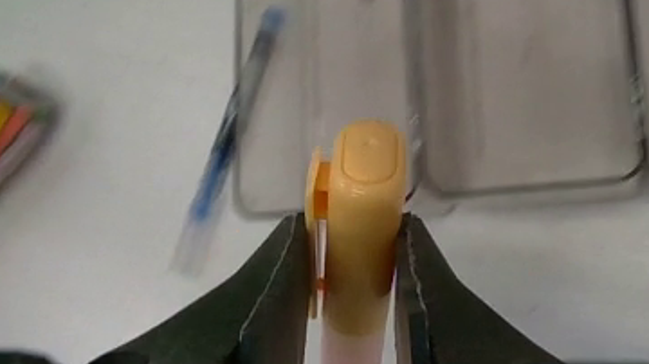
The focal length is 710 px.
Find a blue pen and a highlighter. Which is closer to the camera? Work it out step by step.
Blue pen: at (222, 154), depth ~ 35.8 cm
Highlighter: at (354, 204), depth ~ 13.1 cm
Depths: 13.1 < 35.8
Closer to the camera: highlighter
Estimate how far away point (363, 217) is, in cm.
13.2
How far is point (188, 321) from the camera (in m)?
0.089
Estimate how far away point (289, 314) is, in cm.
9.3
